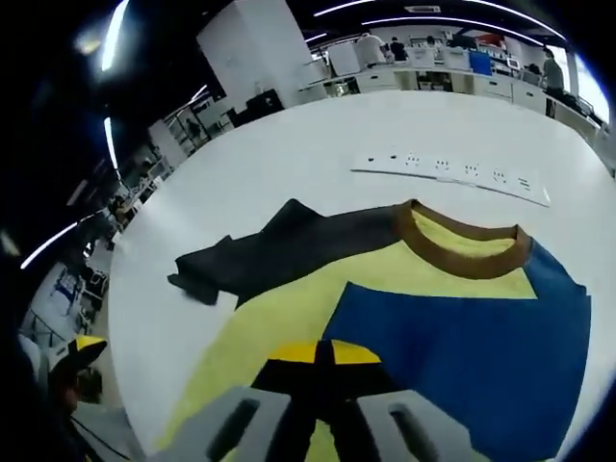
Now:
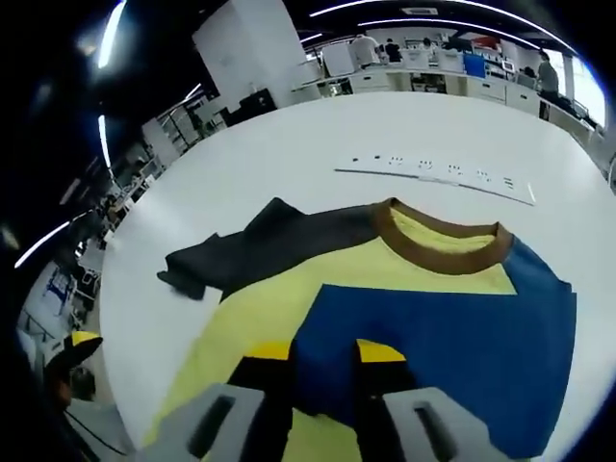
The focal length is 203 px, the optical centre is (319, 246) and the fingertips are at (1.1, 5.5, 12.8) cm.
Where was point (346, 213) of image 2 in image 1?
[368, 215]
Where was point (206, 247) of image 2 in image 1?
[219, 250]
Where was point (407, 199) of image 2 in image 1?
[426, 201]
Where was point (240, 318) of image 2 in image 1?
[258, 324]
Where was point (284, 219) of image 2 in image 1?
[302, 222]
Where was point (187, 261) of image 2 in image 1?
[199, 264]
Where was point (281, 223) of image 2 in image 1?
[299, 226]
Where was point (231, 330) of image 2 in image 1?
[249, 337]
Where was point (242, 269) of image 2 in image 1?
[258, 274]
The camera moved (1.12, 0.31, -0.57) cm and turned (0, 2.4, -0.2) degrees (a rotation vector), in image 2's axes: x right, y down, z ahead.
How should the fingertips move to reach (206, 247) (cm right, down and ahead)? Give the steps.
In image 1: (219, 250)
Lens distortion: too large to triangulate
Estimated depth: about 24.3 cm
Right of the camera: about -15.2 cm
Down from the camera: about 0.1 cm
Offset = (right, down, depth) - fingertips = (-15.2, 0.1, 24.3) - (1.1, 5.5, 12.8) = (-16.3, -5.4, 11.5) cm
Would the fingertips close on that exact spot? no
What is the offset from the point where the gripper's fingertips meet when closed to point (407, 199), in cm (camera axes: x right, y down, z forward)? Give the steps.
In image 1: (426, 201)
Lens distortion: too large to triangulate
Estimated depth: about 20.5 cm
Right of the camera: about 9.7 cm
Down from the camera: about -5.2 cm
Offset = (right, down, depth) - fingertips = (9.7, -5.2, 20.5) - (1.1, 5.5, 12.8) = (8.6, -10.7, 7.7) cm
Would the fingertips close on that exact spot? no
